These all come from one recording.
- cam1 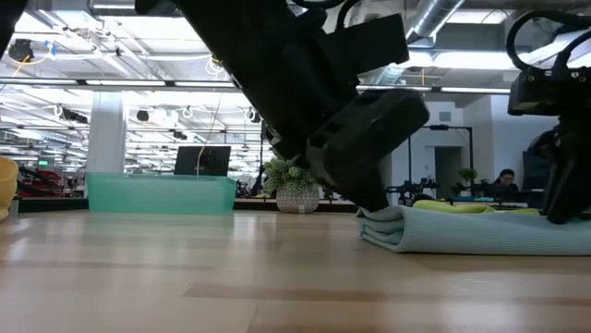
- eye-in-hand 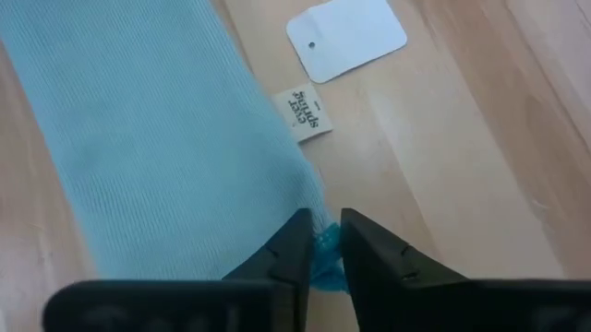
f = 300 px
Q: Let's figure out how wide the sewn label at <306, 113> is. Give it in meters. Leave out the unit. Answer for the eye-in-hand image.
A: 0.017
